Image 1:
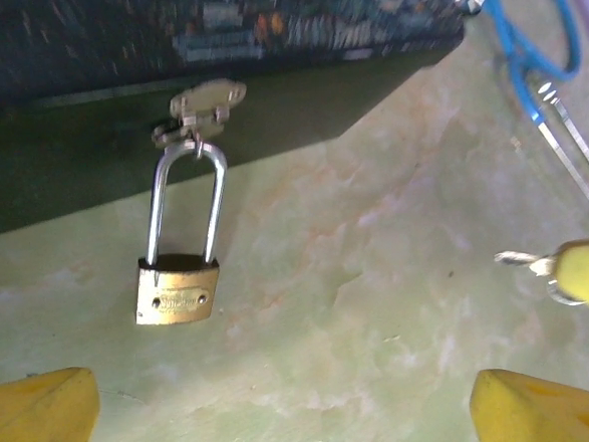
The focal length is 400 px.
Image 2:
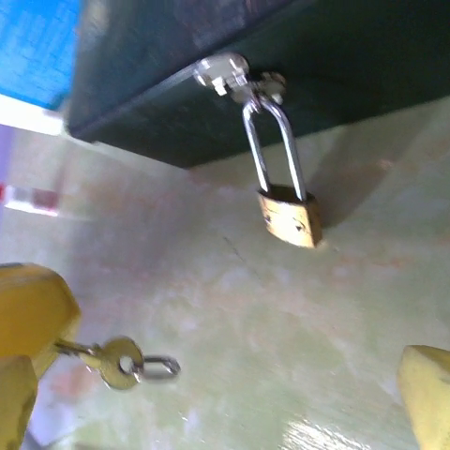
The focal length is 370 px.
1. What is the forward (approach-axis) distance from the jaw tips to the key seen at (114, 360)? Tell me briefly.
Roughly 1.2 centimeters.
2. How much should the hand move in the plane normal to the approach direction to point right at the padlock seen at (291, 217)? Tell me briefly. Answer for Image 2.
About 3.6 centimeters to the right and 0.5 centimeters up.
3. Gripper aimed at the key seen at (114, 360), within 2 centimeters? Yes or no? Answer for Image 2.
no
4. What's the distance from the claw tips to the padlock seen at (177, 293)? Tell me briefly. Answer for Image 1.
Roughly 6.6 centimeters.
